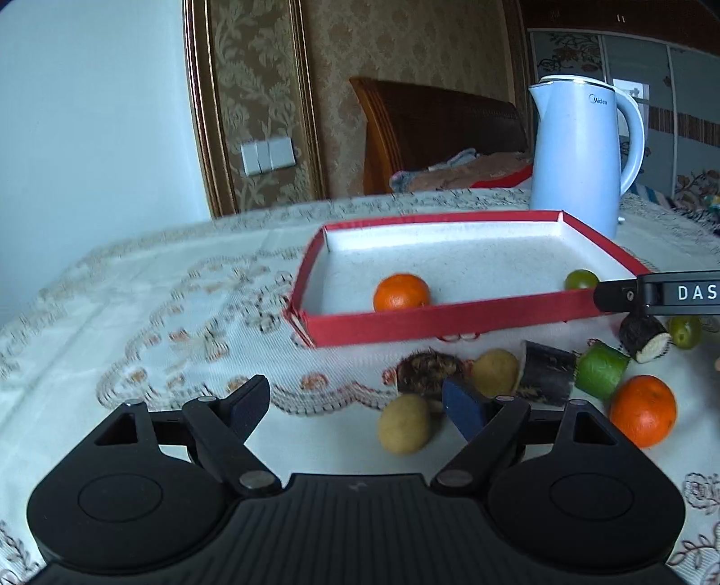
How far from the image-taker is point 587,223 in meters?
0.382

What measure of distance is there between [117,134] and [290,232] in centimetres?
64.9

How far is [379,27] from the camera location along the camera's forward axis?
1.103 meters

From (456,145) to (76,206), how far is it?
1.602 meters

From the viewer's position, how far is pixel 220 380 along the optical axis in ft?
0.719

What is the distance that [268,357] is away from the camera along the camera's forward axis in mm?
238

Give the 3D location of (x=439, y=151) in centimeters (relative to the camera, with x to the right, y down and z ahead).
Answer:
(37.8, -67.2, 140.2)

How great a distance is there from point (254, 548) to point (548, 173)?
20.01 inches

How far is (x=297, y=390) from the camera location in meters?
0.208

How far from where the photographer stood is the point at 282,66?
851 millimetres

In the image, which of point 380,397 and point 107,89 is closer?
point 380,397

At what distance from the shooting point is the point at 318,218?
0.546 meters

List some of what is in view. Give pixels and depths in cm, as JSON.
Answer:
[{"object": "green fruit", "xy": [580, 279], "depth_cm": 23.5}, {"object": "red tray", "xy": [450, 321], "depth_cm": 22.9}, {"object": "green cylinder", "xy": [601, 371], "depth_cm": 15.5}, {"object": "embroidered cloth", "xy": [157, 293], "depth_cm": 35.8}, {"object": "dark cylinder", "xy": [546, 373], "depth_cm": 16.0}]

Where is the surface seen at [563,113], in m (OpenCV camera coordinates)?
(0.280, -0.251, 0.341)

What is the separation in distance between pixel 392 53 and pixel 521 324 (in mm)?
1474

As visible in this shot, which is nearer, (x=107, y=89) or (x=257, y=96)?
(x=107, y=89)

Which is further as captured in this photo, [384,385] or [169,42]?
[169,42]

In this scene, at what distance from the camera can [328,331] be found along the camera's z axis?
22.8cm
